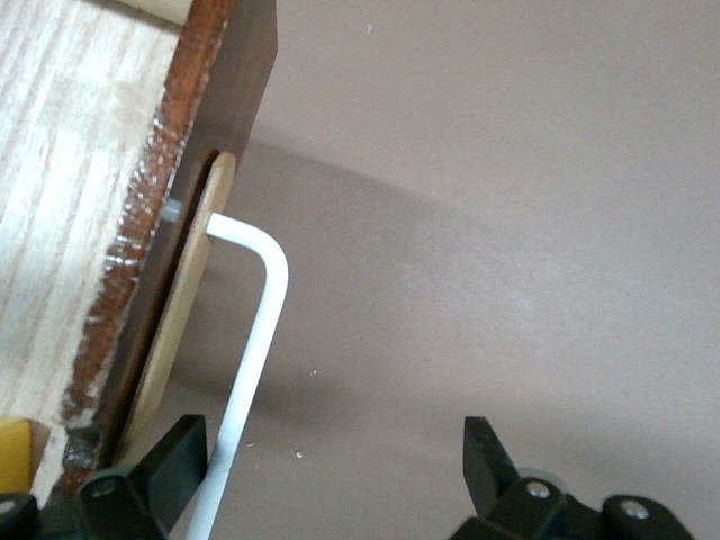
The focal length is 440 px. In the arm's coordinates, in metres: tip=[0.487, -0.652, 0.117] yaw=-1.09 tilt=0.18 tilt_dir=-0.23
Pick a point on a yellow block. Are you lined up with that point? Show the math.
Yellow block: pixel (20, 428)
Spot straight below the gripper: (326, 378)
Error right in the image ~ -0.126 m
Error up in the image ~ 0.003 m
Image right, in the arm's axes = (cos(yaw), sin(yaw)) = (cos(-1.09), sin(-1.09)) = (0.462, -0.887)
Image up, in the arm's axes = (-sin(yaw), cos(yaw)) = (0.887, 0.462)
Move = error right * image right + error up * image up = -0.126 * (0.462, -0.887) + 0.003 * (0.887, 0.462) = (-0.056, 0.113) m
Goal = tip + move = (0.487, -0.652) + (-0.056, 0.113) = (0.431, -0.539) m
Length of the move = sqrt((-0.056)**2 + 0.113**2) = 0.126 m
Lined up (within 0.02 m)? 0.126 >= 0.02, so no
